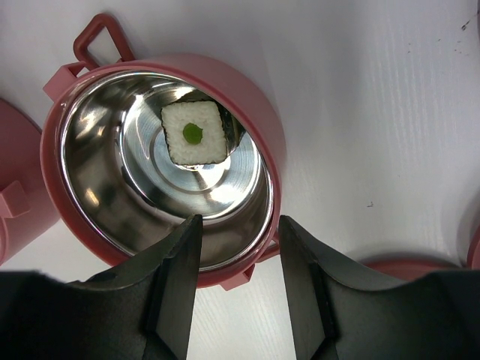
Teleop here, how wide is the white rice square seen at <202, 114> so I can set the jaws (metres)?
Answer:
0.04 m, roughly.
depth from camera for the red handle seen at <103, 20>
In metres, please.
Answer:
About 0.19 m from the camera.
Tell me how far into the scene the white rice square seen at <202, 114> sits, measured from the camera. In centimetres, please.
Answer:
Somewhere near 18 cm.
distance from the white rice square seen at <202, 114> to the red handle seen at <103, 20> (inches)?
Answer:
About 4 in apart.
